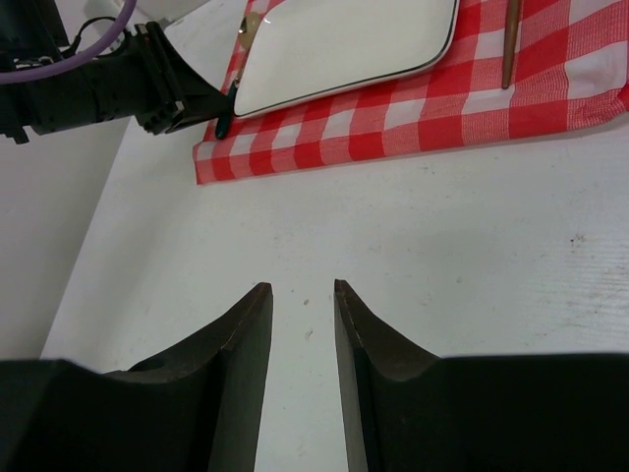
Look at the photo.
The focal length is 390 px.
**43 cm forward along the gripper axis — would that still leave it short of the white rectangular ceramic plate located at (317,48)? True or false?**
False.

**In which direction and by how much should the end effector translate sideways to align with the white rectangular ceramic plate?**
Right: 0.8 cm.

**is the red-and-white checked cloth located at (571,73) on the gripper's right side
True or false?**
True.

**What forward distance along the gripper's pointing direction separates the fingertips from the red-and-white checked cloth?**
14.6 cm.

